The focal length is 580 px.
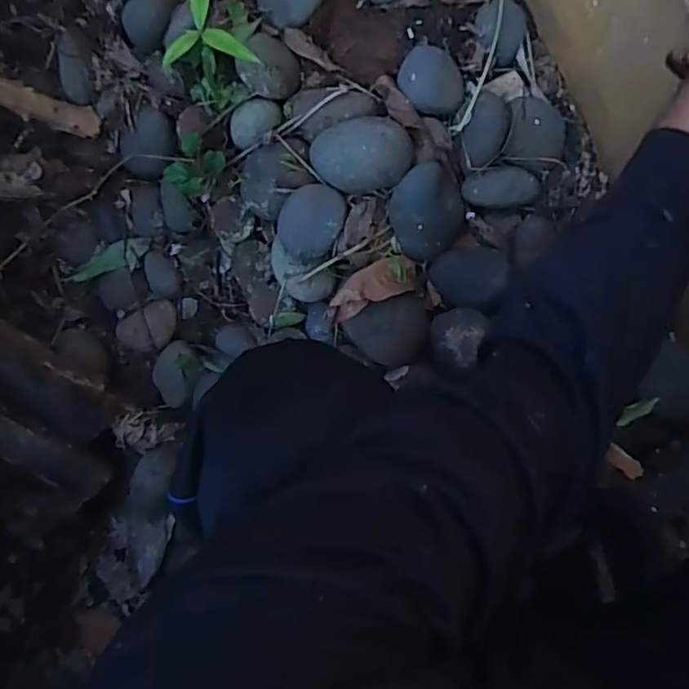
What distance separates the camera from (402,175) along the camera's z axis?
66.4 centimetres

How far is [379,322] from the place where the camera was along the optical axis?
2.262ft

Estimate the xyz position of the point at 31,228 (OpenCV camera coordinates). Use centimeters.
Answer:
(-45.1, -16.8, 84.1)

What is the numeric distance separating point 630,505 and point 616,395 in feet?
1.312

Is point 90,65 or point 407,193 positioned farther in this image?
point 90,65

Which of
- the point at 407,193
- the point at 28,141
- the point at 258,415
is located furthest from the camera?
the point at 28,141

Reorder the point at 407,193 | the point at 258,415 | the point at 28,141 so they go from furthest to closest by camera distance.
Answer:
the point at 28,141
the point at 407,193
the point at 258,415

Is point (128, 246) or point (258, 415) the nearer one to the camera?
point (258, 415)

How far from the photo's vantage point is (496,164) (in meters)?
0.690

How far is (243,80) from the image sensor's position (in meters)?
0.689

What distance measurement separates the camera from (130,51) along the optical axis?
2.527 ft

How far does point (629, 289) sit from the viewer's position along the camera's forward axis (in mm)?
357

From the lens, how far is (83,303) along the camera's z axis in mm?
889

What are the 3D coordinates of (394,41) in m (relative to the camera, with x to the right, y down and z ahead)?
(0.061, -0.366, 0.703)

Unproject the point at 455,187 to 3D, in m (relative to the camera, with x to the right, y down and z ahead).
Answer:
(0.130, -0.185, 0.686)

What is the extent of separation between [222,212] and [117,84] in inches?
9.59

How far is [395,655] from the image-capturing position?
212 millimetres

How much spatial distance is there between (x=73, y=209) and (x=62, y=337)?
187 millimetres

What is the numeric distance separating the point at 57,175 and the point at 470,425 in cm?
73.8

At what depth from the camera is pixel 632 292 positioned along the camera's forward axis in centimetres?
35.7

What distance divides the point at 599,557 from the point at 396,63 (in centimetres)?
61.6

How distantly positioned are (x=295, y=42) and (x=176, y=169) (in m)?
0.212

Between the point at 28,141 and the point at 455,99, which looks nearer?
the point at 455,99
